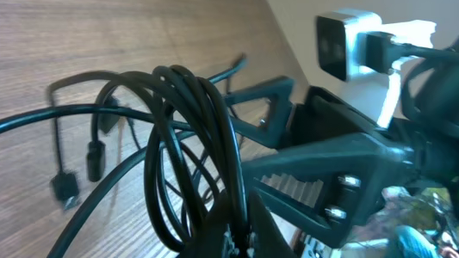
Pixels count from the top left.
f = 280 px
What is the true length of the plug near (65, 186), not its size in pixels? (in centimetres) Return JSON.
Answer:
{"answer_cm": 3.4}
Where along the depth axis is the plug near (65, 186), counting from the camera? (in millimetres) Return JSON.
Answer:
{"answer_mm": 251}
